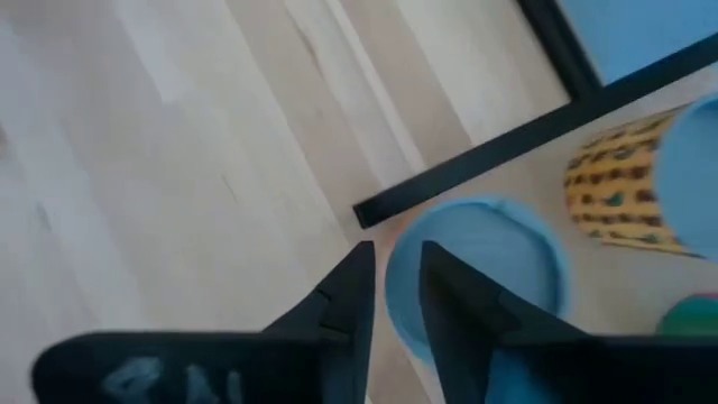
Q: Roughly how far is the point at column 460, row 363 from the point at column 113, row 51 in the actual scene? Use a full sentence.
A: The real-world distance between the point at column 460, row 363 and the point at column 113, row 51 is approximately 40.4 centimeters.
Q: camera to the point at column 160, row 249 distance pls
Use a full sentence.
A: The estimated depth of the point at column 160, row 249 from the camera is 33.0 centimeters.
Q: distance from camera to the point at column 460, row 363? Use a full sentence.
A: The range from the camera to the point at column 460, row 363 is 7.5 centimeters.
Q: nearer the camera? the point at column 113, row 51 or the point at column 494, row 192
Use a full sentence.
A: Between the point at column 113, row 51 and the point at column 494, row 192, the lens is nearest to the point at column 494, row 192.
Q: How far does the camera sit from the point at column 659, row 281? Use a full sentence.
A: From the viewpoint of this photo, the point at column 659, row 281 is 17.9 centimeters away.
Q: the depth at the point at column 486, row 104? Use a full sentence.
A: The point at column 486, row 104 is at a depth of 33.3 centimeters.
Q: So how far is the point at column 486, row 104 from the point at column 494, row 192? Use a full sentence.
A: As the crow flies, the point at column 486, row 104 to the point at column 494, row 192 is 18.0 centimeters.
